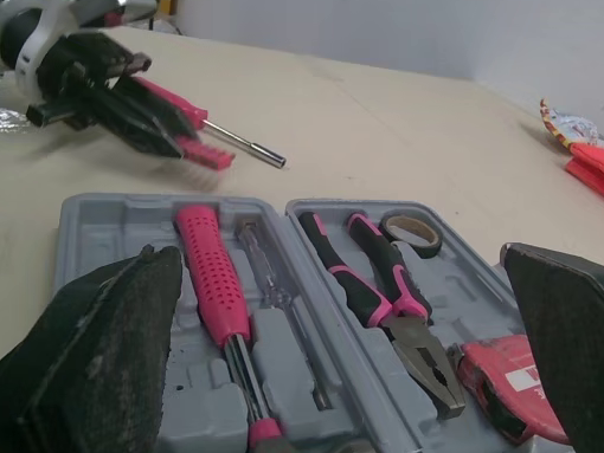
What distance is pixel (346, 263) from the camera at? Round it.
Maybe 28cm.
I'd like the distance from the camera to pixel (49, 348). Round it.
Close to 6cm.
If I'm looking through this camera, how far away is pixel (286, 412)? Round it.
Roughly 17cm from the viewpoint.
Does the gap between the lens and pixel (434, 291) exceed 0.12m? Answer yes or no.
yes
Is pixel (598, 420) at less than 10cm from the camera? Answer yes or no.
yes
